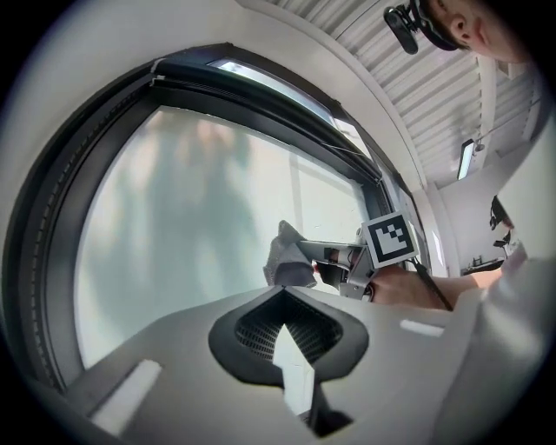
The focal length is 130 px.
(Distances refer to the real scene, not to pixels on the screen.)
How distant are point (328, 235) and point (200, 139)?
0.379m

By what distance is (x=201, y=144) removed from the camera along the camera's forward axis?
22.6 cm

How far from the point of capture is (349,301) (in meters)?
0.072

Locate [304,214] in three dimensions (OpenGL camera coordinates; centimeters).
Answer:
(5.9, 1.7, -30.8)

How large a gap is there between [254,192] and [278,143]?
192mm

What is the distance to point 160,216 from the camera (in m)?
0.158

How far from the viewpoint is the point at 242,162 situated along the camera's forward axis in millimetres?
265

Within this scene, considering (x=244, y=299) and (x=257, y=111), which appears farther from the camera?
(x=257, y=111)

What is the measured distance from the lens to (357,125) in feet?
3.263

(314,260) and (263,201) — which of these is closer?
(314,260)

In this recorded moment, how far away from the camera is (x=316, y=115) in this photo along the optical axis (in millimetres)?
299

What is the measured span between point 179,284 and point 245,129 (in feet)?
1.205

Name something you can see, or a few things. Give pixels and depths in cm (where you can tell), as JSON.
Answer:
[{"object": "glass", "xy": [192, 209]}, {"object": "cloth", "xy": [287, 255], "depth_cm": 21.8}]

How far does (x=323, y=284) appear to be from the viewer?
27.2 cm

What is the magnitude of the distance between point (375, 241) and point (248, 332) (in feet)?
0.555

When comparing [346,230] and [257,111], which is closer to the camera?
[257,111]

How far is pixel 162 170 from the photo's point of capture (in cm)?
17.4

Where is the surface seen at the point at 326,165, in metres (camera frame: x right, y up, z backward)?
(0.170, 0.204, -0.441)
